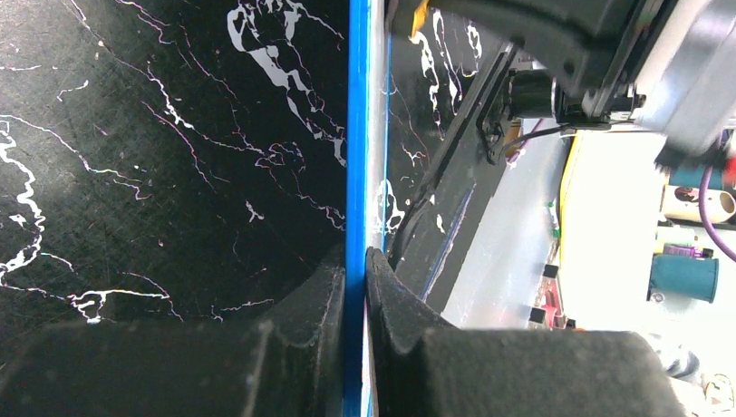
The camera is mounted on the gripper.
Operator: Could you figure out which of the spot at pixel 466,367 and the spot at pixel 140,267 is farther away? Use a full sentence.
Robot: Of the spot at pixel 466,367 and the spot at pixel 140,267, the more distant from the viewpoint is the spot at pixel 140,267.
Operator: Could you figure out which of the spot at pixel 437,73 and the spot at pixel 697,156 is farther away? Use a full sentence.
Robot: Of the spot at pixel 437,73 and the spot at pixel 697,156, the more distant from the viewpoint is the spot at pixel 437,73.
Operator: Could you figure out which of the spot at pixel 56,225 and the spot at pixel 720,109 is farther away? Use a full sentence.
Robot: Of the spot at pixel 56,225 and the spot at pixel 720,109, the more distant from the viewpoint is the spot at pixel 56,225.
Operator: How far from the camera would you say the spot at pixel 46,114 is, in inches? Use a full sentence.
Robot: The spot at pixel 46,114 sits 5.6 inches from the camera.
